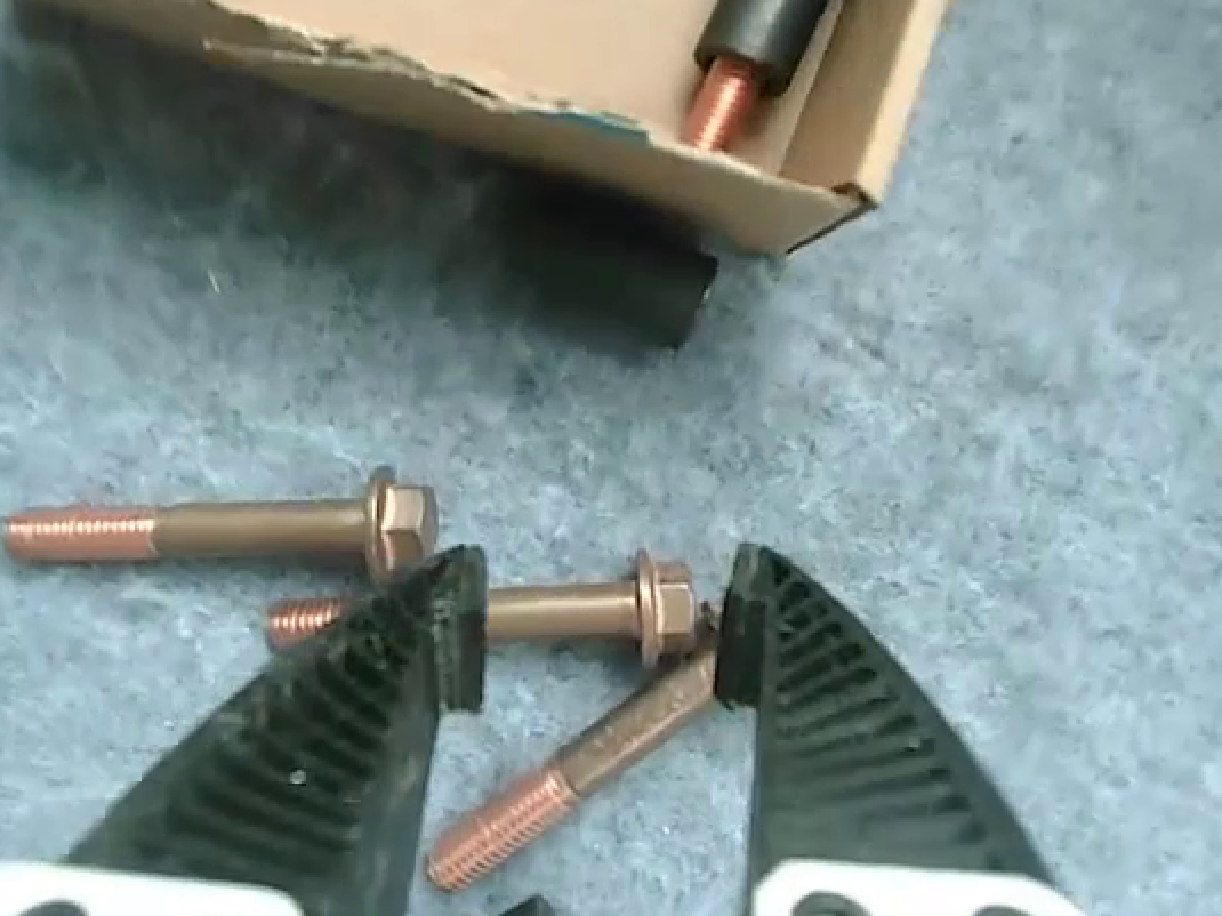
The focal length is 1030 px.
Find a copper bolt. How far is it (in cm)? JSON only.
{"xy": [389, 526], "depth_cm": 17.2}
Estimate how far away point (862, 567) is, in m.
0.19
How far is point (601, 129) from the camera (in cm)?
14.0
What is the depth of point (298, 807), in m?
0.08
